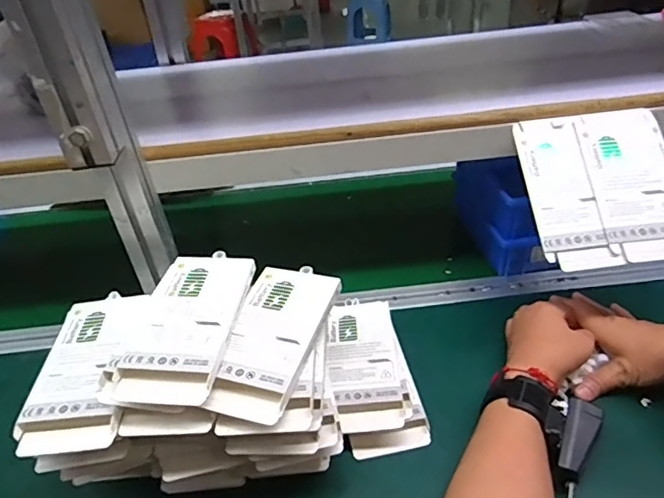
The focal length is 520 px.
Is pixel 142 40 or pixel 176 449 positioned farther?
pixel 142 40

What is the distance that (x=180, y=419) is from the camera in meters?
0.40

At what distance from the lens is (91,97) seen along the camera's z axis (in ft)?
1.42

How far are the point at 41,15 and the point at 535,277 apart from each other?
0.59 metres

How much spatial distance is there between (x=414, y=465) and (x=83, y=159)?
0.41 metres

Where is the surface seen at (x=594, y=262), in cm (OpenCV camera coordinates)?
(25.5, 1.3, 50.3)

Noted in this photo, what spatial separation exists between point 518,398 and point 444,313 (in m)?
0.18

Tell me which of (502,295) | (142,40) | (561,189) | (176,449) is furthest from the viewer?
(142,40)

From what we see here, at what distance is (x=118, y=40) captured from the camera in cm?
74.7

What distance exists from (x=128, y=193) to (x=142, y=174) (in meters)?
0.02

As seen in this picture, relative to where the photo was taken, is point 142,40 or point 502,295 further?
point 142,40

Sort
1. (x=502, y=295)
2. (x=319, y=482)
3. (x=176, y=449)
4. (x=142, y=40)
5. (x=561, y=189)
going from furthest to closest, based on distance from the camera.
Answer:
(x=142, y=40) → (x=502, y=295) → (x=561, y=189) → (x=319, y=482) → (x=176, y=449)

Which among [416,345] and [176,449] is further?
[416,345]

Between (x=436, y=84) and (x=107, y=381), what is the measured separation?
60.5cm

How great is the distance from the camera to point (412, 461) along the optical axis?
1.589ft

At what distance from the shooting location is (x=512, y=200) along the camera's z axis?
0.60m

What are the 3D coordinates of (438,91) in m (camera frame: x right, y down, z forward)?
(0.161, -0.237, 0.782)

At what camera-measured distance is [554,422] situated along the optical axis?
458 mm

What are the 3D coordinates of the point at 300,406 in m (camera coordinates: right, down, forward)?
(-0.025, 0.122, 0.402)

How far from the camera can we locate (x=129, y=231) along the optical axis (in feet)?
1.79

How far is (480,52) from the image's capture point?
749mm

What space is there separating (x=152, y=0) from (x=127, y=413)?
1.928 ft

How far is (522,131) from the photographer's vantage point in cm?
54.5
